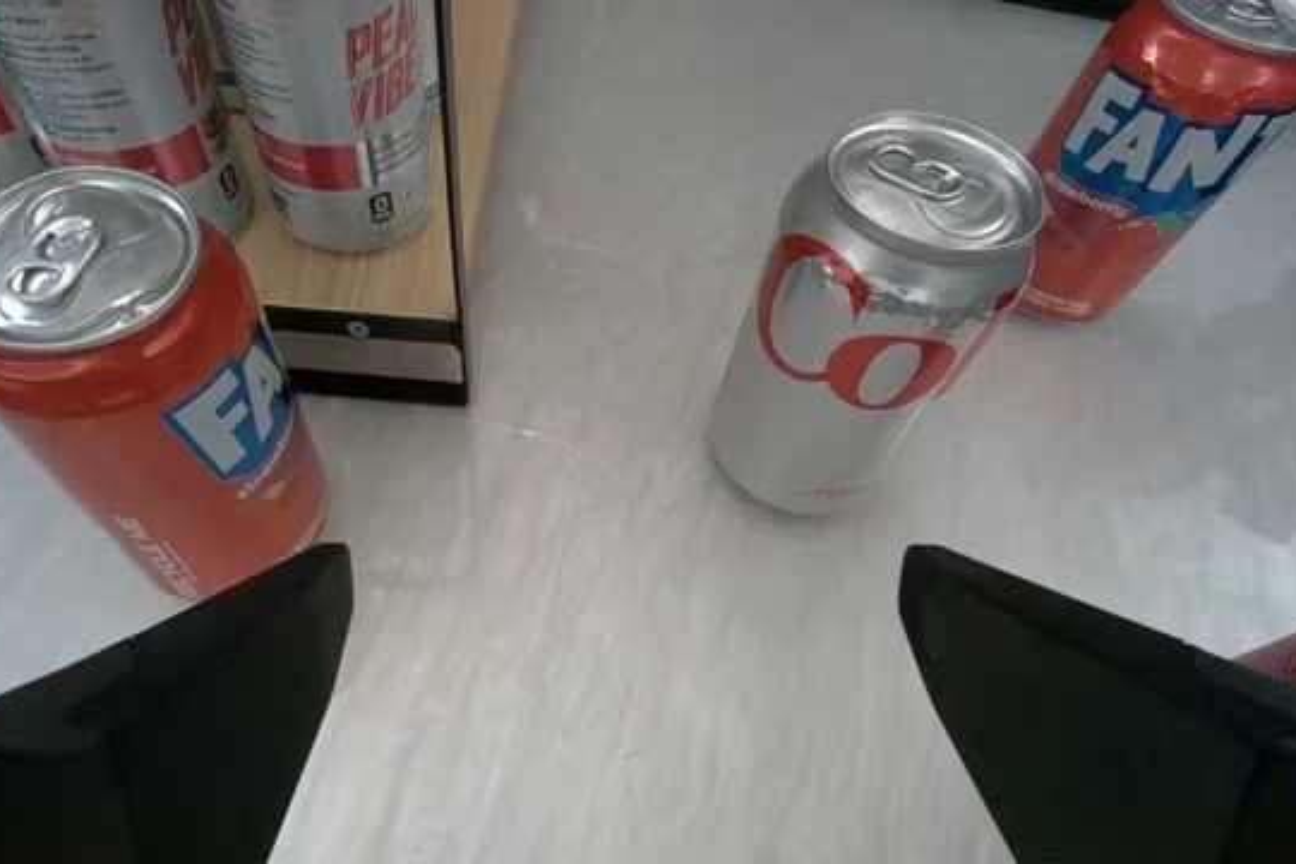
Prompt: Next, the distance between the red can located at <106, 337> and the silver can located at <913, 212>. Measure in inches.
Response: They're about 7.2 in apart.

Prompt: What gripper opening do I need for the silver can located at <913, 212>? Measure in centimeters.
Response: Maybe 6.1 cm.

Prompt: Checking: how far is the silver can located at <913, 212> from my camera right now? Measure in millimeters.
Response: 187 mm.

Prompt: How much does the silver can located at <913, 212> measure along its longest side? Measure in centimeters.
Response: About 12.6 cm, I think.

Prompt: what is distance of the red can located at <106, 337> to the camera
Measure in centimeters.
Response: 15.3 cm.

